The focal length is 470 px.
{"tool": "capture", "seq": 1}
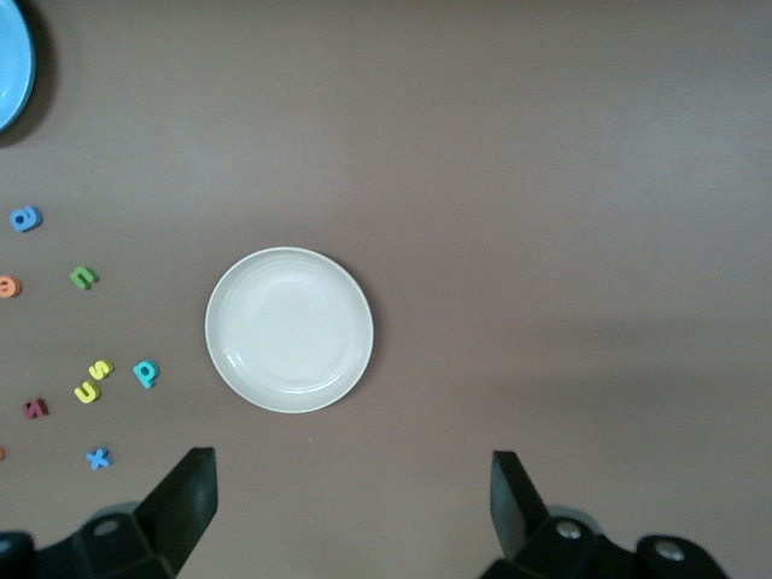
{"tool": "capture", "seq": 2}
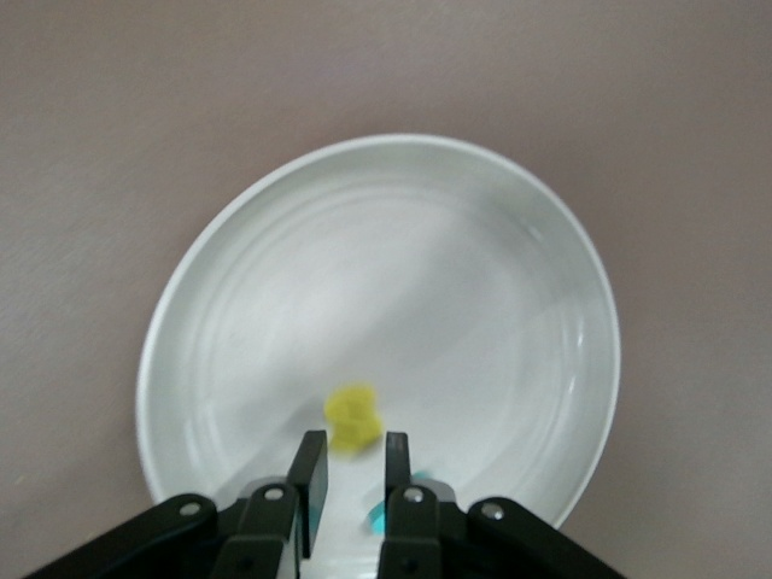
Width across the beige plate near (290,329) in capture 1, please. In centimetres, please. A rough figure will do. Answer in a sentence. For the beige plate near (290,329) in capture 1, the width is 20 centimetres.
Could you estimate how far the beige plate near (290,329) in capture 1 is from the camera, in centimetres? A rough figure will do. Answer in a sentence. The beige plate near (290,329) in capture 1 appears at a camera distance of 56 centimetres.
